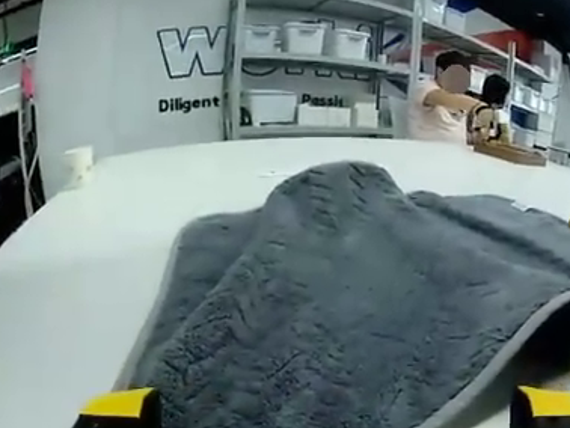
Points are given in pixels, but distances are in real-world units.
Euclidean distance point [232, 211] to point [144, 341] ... 25 cm.
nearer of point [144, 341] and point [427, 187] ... Point [144, 341].
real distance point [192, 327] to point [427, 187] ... 50 cm.
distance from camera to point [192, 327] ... 19 cm.
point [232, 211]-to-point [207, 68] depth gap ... 212 cm.
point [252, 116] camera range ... 242 cm.
